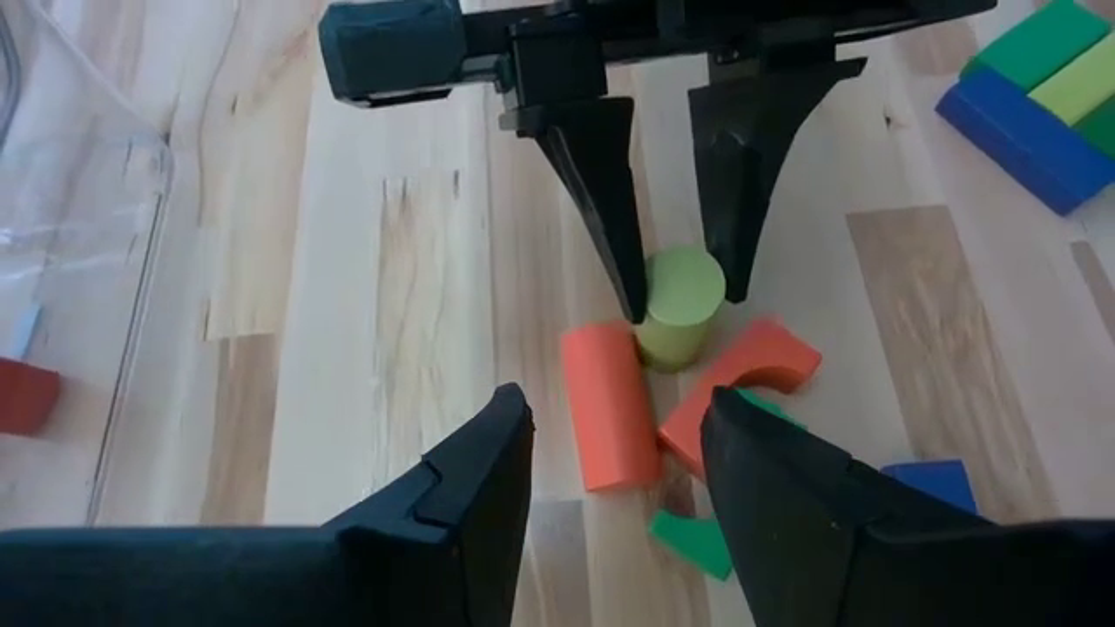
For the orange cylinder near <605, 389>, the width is 3.0 centimetres.
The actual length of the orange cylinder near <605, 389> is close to 6.1 centimetres.
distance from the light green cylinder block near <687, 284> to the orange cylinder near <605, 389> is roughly 5.0 centimetres
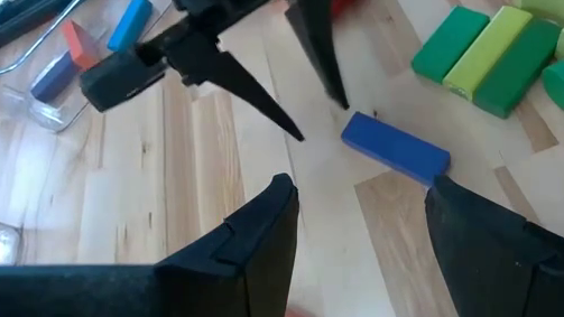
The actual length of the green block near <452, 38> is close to 6.4 centimetres.
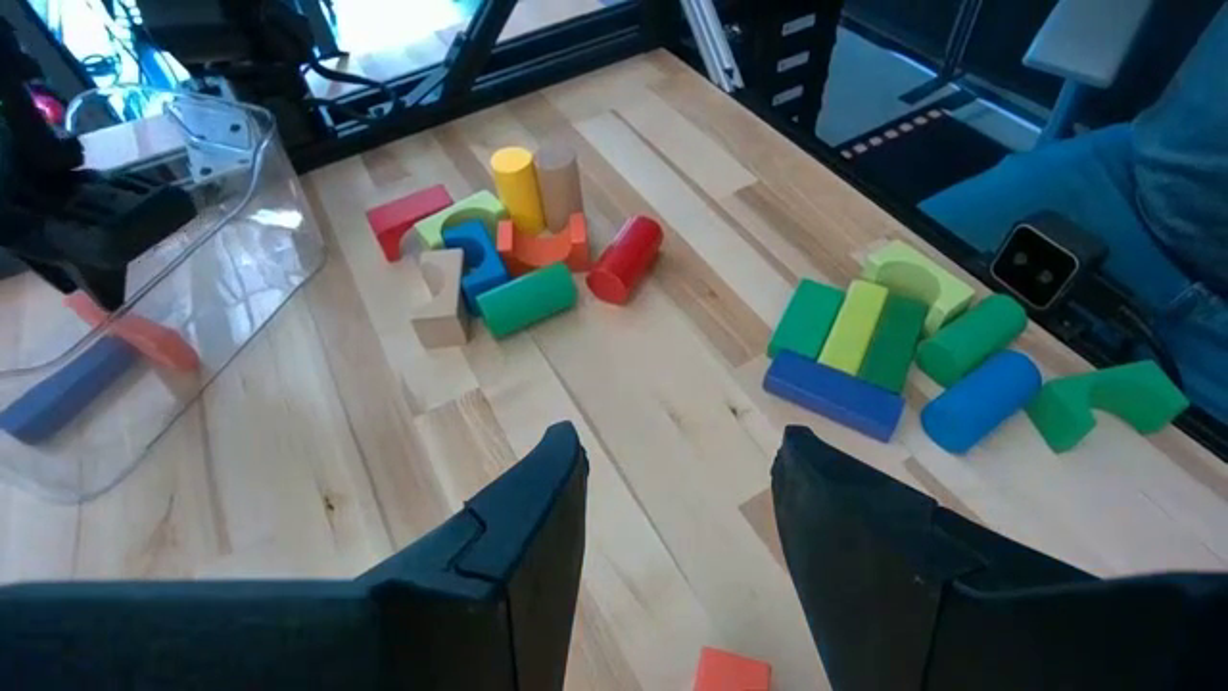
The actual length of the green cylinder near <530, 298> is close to 6.0 centimetres.
